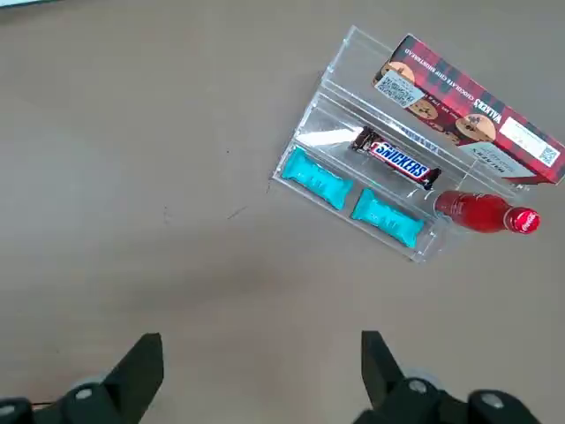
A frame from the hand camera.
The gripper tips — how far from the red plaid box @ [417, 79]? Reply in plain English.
That's about 34.2 cm.
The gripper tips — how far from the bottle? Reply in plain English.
That's about 38.0 cm.
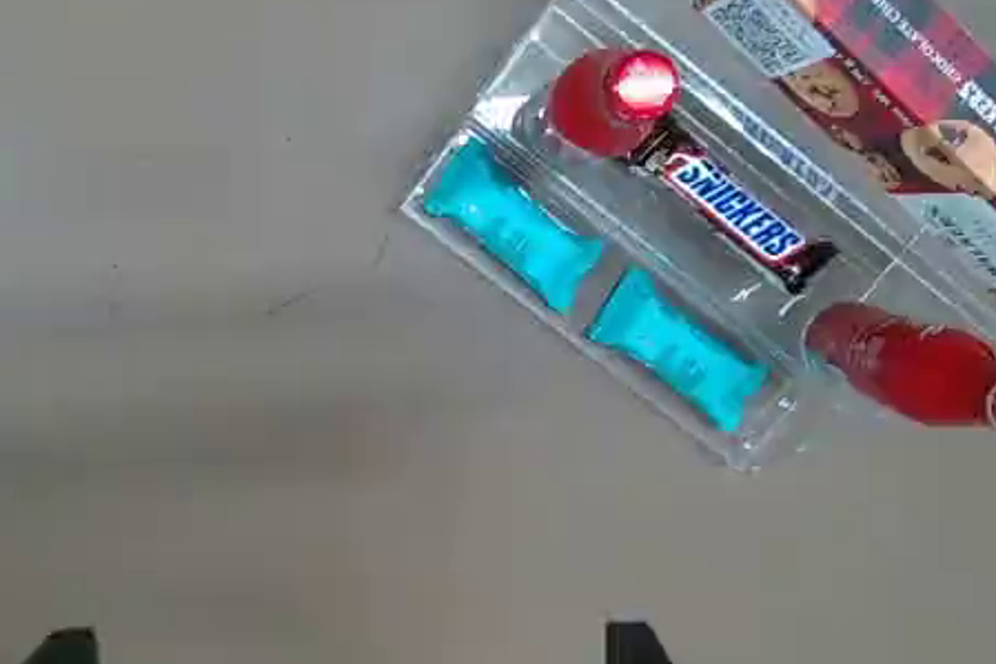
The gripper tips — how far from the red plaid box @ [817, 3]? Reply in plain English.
That's about 33.4 cm.
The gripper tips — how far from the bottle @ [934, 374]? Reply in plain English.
That's about 37.3 cm.
